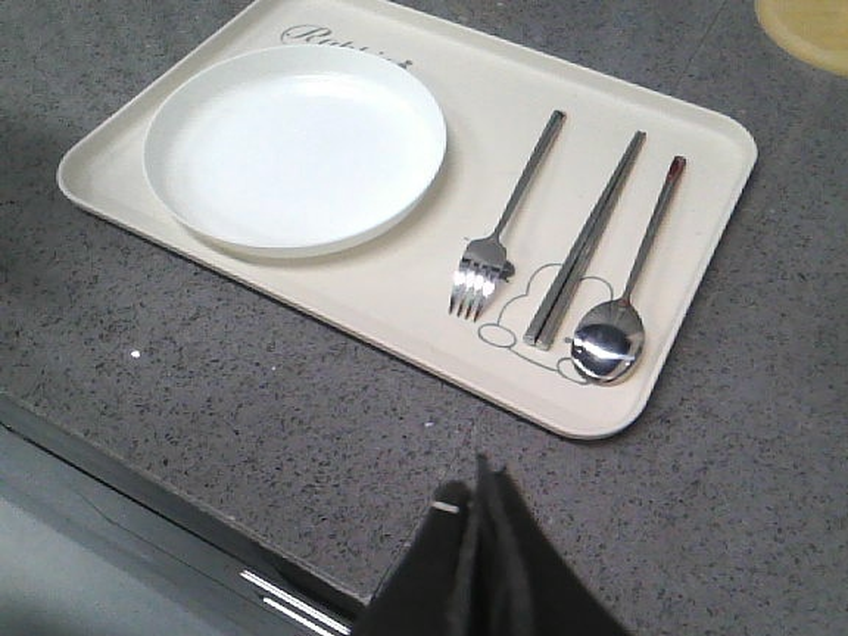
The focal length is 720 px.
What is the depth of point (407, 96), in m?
0.485
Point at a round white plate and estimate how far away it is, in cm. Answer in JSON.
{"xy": [289, 150], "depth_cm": 46.6}
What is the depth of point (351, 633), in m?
0.074
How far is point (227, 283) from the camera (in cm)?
41.2
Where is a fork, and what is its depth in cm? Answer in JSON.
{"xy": [482, 265], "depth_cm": 41.3}
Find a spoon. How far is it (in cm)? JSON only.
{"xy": [610, 331], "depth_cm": 38.4}
